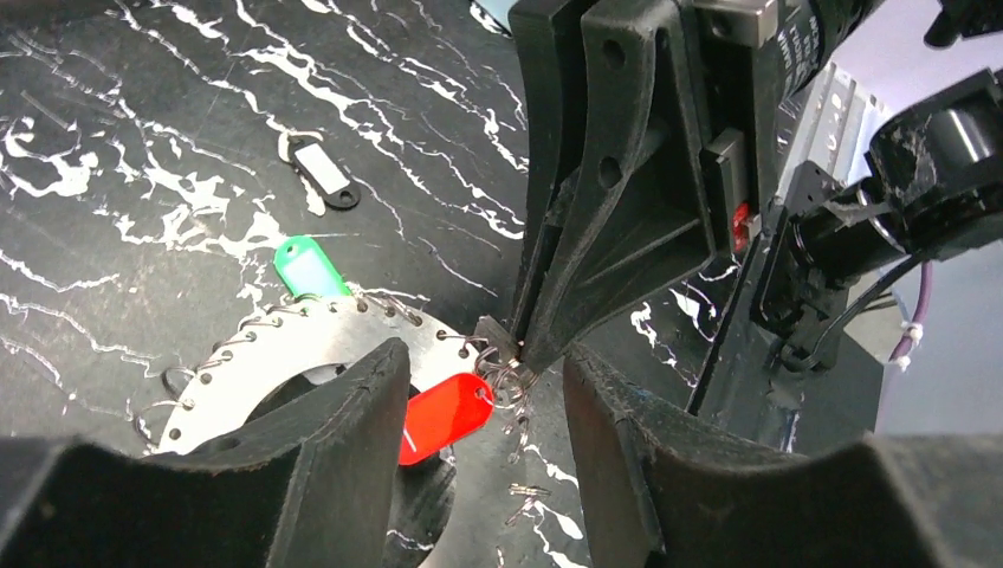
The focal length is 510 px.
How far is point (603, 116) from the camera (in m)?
0.142
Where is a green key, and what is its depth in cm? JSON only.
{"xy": [308, 272], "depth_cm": 24.5}
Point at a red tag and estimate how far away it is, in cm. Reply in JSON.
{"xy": [451, 408], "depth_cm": 19.3}
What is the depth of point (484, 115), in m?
0.339
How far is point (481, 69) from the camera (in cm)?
35.7
